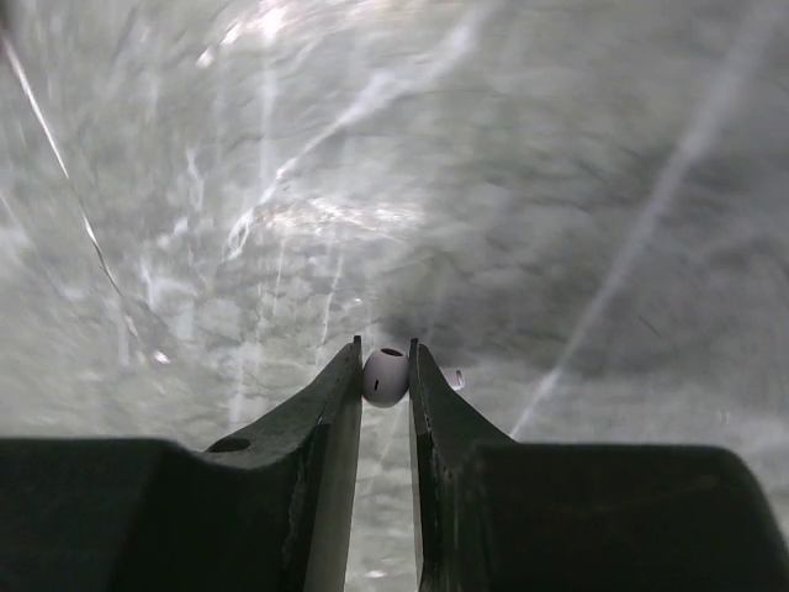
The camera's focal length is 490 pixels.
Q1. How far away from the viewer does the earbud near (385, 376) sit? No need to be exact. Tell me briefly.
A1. Maybe 6 in.

